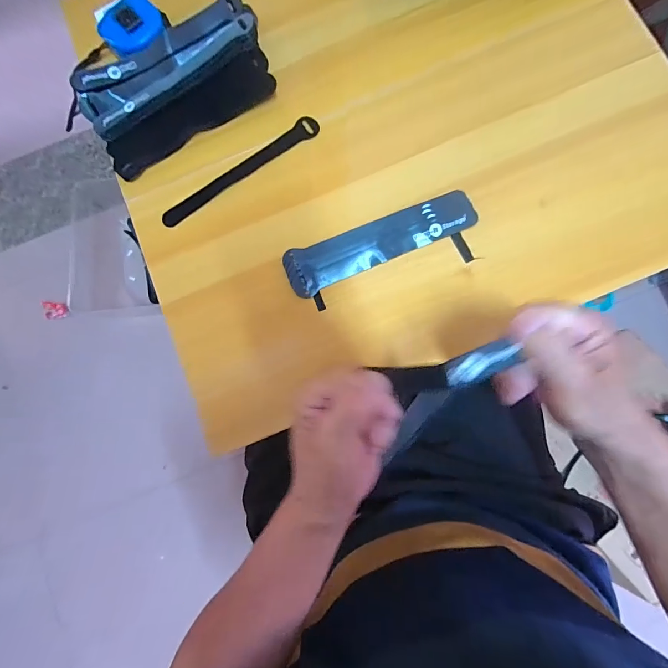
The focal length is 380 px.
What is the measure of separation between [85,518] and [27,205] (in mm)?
836

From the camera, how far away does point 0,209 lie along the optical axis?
1016 millimetres

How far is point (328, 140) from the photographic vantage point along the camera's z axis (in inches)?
16.52

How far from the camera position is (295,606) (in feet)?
0.932

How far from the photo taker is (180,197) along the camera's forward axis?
1.394ft

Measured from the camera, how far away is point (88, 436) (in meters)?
0.983

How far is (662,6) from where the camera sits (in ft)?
2.053

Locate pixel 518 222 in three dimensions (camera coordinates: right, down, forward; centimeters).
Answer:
(18.7, -11.3, 38.9)

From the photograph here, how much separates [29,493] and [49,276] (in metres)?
0.558

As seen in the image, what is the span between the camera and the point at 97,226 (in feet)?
3.084

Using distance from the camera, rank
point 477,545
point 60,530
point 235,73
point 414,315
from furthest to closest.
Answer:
point 60,530 > point 235,73 > point 414,315 > point 477,545

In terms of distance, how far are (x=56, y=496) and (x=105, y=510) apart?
124 millimetres

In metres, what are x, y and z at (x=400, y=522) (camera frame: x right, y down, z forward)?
(0.071, 0.199, 0.405)

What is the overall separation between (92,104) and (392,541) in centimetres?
52.9

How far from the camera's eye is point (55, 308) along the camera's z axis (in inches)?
37.17

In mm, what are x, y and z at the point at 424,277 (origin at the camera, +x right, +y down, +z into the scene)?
(92, -57, 389)

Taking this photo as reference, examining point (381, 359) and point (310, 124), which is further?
point (310, 124)

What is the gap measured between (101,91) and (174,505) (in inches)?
38.09

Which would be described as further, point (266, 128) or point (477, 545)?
point (266, 128)

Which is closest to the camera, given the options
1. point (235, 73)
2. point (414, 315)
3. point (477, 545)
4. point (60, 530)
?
point (477, 545)

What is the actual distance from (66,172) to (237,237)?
0.907 meters

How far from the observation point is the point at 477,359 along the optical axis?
258 mm

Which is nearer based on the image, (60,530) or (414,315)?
(414,315)
